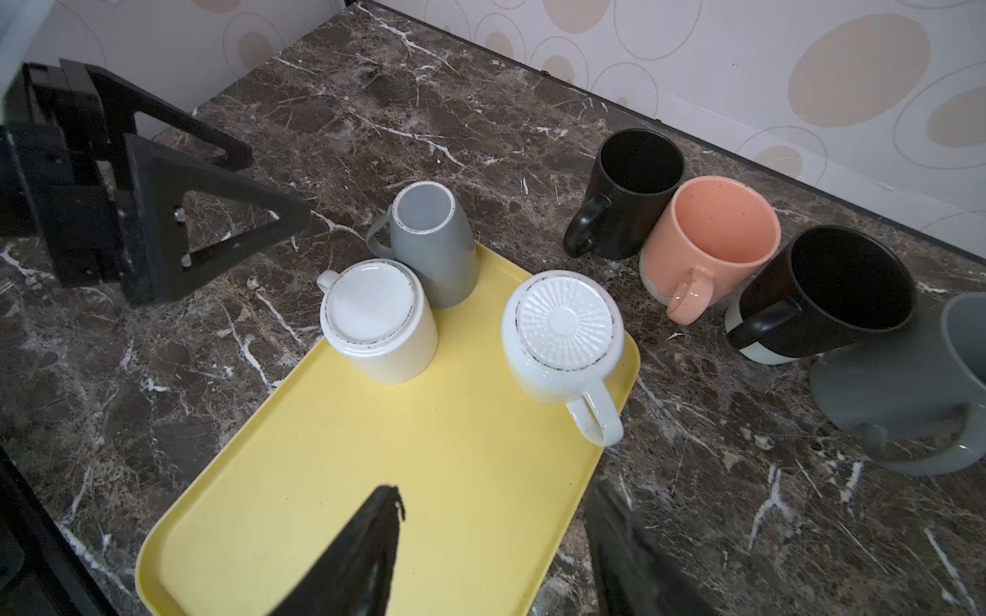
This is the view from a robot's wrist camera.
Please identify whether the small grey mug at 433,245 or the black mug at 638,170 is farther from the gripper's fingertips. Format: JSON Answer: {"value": "black mug"}
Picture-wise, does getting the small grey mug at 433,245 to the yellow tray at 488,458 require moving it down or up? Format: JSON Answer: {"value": "down"}
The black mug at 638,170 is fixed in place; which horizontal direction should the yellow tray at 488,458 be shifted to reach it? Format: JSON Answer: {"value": "right"}
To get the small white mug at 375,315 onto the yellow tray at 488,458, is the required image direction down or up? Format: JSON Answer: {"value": "down"}
